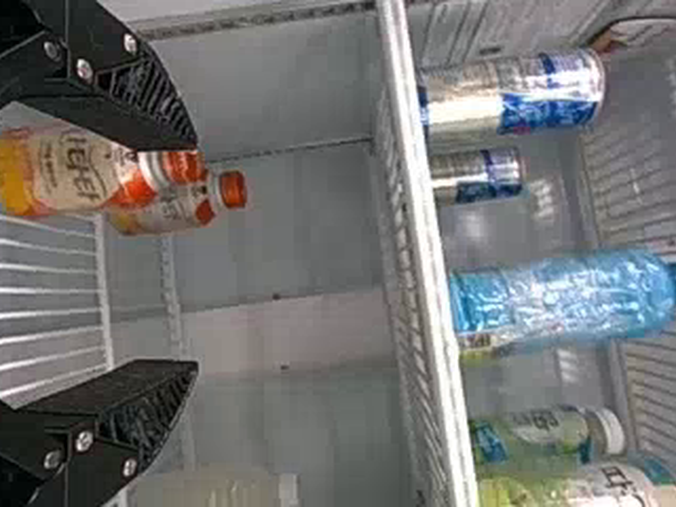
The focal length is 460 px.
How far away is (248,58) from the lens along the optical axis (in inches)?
14.50

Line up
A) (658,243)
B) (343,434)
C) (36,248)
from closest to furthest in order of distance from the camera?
(36,248), (658,243), (343,434)

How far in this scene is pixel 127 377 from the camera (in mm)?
161

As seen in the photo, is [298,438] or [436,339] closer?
[436,339]

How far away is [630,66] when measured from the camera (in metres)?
0.484

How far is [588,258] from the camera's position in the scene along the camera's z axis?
307mm

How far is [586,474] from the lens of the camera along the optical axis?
309 millimetres

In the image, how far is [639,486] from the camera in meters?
0.294

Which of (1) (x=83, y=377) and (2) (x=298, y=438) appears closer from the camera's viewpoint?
(1) (x=83, y=377)

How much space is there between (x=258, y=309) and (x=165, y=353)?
13.0cm

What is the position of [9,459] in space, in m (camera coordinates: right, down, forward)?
(-0.072, 0.045, 0.103)

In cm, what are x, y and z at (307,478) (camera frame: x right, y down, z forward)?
(-3.9, 29.2, 59.6)

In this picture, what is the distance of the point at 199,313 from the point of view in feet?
1.986

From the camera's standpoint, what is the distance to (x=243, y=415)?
1.985 feet

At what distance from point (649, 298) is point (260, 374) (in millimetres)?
455

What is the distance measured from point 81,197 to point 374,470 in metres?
0.474

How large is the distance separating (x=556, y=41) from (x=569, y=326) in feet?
0.860

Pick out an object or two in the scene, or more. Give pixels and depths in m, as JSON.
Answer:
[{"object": "blue bottle", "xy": [567, 301], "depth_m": 0.295}]
